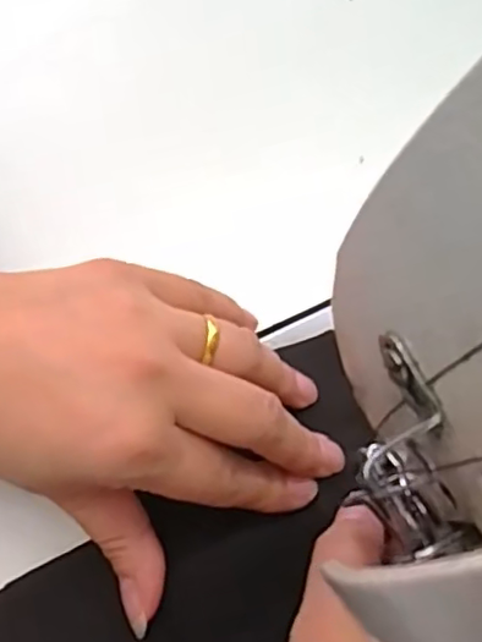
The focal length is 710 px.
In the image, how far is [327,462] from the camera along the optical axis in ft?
0.887

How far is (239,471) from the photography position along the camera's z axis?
246mm

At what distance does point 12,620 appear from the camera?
0.801 feet

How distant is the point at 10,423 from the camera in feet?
0.699

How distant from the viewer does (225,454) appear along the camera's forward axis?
241mm

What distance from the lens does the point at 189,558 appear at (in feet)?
0.846

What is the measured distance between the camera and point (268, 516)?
0.266 m

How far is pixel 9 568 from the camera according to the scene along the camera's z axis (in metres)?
0.250

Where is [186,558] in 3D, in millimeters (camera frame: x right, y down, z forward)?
(-21, 83, 258)

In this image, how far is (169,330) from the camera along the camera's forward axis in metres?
0.231
